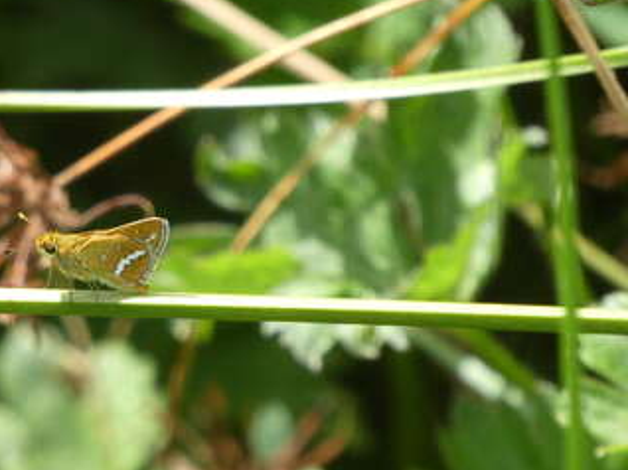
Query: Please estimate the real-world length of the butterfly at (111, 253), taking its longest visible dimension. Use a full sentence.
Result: Measured end to end, the butterfly at (111, 253) is approximately 0.015 metres.
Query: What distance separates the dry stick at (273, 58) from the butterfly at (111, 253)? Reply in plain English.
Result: Straight-line distance, the dry stick at (273, 58) to the butterfly at (111, 253): 0.037 metres.
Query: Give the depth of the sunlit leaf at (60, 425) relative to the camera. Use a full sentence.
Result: Relative to the camera, the sunlit leaf at (60, 425) sits at a depth of 0.332 metres.
